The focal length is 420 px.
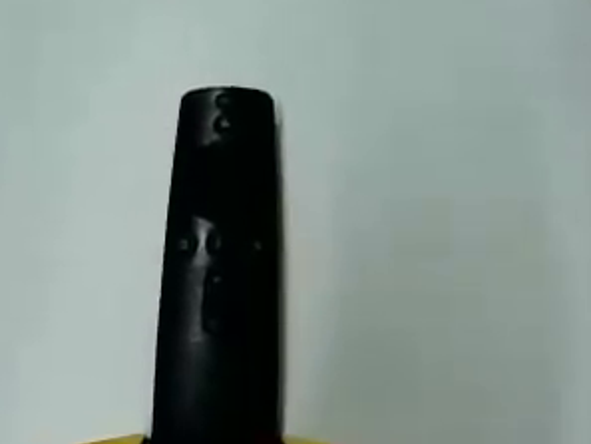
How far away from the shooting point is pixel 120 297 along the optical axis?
0.450ft

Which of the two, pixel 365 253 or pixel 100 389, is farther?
pixel 365 253

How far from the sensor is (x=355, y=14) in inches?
8.36

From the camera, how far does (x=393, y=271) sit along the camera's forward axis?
0.15 metres

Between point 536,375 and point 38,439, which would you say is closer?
point 38,439

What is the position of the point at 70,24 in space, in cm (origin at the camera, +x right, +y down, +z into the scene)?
(-11.9, -11.0, 18.9)

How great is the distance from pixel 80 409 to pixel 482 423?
146mm

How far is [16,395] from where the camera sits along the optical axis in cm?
11.6

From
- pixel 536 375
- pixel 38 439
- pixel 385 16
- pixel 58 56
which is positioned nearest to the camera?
pixel 38 439

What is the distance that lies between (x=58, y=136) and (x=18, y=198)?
0.03 metres

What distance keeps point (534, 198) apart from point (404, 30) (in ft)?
0.37

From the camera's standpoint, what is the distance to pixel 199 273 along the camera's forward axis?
0.399 feet

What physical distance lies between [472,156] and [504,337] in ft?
0.27

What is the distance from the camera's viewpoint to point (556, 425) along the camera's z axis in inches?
5.44

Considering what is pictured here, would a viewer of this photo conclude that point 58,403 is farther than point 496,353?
No

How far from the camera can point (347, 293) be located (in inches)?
5.88

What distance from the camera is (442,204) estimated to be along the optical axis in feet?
0.56

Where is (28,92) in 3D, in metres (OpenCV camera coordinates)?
(-0.126, -0.065, 0.167)

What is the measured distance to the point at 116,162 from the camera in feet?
0.52

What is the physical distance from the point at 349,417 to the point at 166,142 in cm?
12.6

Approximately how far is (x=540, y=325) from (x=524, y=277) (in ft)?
0.07

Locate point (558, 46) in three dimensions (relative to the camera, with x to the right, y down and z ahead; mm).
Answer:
(192, -121, 238)

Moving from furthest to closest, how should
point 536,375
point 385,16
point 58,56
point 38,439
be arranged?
1. point 385,16
2. point 58,56
3. point 536,375
4. point 38,439
